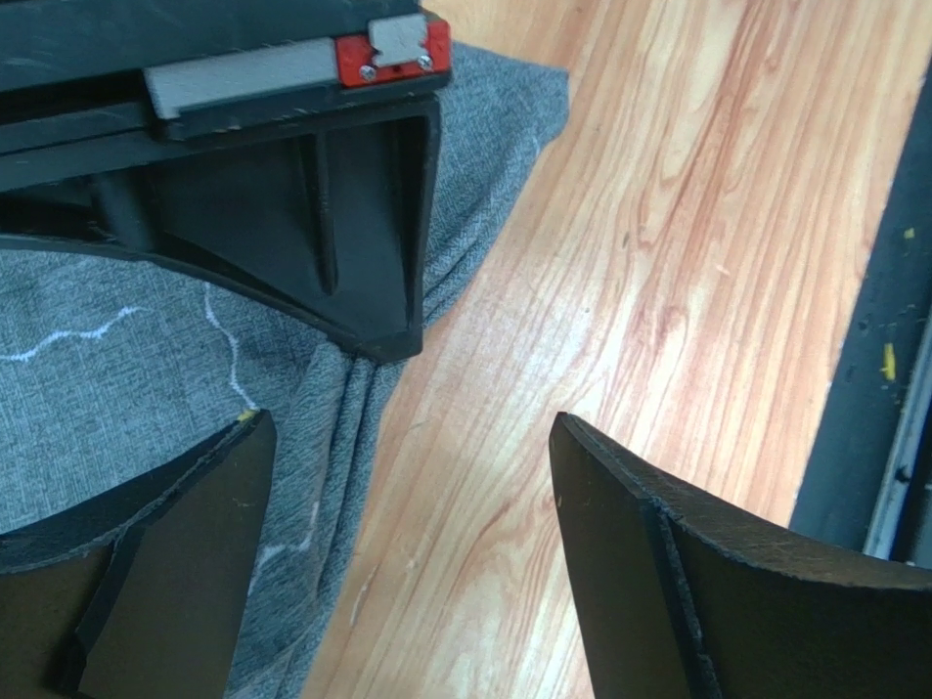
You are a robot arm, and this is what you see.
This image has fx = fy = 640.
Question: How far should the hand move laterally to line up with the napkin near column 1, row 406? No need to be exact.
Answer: 13 centimetres to the left

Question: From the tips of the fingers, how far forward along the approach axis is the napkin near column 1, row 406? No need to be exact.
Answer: 3 centimetres

